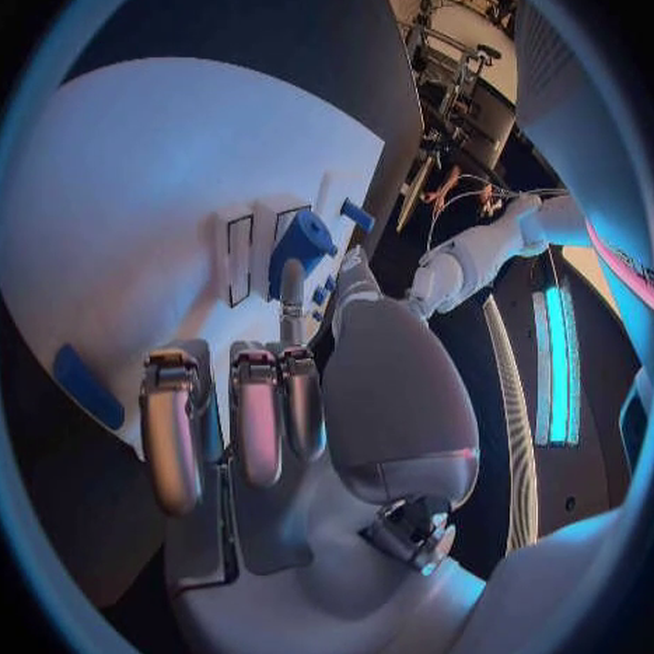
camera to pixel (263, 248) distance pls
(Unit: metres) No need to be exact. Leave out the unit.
0.12
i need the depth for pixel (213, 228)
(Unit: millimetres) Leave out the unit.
93
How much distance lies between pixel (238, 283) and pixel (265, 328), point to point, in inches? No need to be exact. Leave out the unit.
4
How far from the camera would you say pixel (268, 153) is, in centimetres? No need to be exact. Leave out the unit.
10
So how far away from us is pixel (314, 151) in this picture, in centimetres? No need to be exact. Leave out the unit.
13
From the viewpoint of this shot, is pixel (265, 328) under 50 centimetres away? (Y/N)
Y
